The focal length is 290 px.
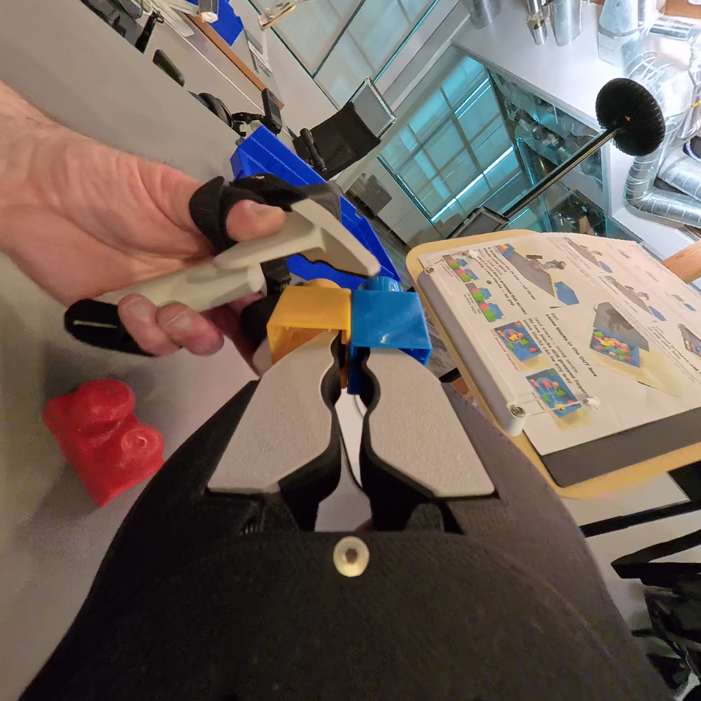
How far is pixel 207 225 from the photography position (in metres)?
0.143

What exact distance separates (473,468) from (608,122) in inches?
91.73

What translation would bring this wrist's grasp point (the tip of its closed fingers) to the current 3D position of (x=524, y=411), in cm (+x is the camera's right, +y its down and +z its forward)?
(15.3, 6.1, 11.4)

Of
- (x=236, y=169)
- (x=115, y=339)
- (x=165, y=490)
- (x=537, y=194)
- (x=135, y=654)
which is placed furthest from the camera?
(x=537, y=194)

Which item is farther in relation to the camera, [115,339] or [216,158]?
[216,158]

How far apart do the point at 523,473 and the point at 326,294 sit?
0.100 metres

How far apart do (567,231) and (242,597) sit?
5890mm

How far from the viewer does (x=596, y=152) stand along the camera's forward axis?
10.292 ft

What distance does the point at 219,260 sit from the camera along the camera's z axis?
5.12 inches

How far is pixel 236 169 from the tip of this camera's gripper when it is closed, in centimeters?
45.5

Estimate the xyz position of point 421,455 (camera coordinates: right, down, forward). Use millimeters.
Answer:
(17, 26, 72)

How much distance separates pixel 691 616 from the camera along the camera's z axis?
2.333 m

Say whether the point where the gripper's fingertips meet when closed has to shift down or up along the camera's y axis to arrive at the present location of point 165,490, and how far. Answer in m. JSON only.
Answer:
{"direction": "down", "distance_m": 0.038}

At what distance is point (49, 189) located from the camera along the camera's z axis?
13.5 cm

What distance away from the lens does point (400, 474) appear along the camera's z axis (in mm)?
68

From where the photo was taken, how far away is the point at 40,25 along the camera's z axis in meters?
0.366

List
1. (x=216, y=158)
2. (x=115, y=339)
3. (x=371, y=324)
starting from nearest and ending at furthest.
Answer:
(x=371, y=324)
(x=115, y=339)
(x=216, y=158)

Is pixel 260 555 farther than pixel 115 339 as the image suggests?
No

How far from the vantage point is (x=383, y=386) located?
0.094 metres

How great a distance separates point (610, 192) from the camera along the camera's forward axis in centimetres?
312.0

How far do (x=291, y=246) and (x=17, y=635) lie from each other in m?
0.201

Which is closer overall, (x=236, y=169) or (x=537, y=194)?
(x=236, y=169)

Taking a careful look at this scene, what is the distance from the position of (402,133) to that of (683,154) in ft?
12.184

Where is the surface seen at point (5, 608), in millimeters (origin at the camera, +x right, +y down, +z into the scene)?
(-147, 110, 125)

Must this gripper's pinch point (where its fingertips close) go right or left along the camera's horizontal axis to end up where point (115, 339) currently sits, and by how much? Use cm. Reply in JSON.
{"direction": "left", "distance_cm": 11.8}

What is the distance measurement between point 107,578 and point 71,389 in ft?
0.619

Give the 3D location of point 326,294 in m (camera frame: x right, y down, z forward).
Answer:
(-0.011, -0.026, 0.135)
